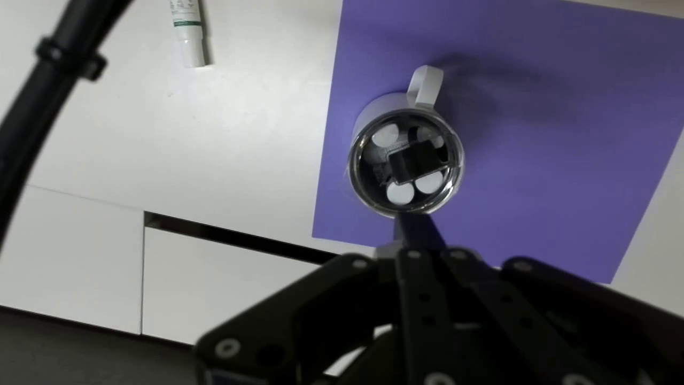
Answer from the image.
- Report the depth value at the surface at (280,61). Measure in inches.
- 14 in.
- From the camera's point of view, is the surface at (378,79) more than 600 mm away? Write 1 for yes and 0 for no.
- 0
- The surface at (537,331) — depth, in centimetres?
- About 9 cm.
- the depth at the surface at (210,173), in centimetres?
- 41 cm.
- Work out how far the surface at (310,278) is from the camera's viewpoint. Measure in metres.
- Depth: 0.11 m.
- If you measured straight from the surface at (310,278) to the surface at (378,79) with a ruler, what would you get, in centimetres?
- 28 cm
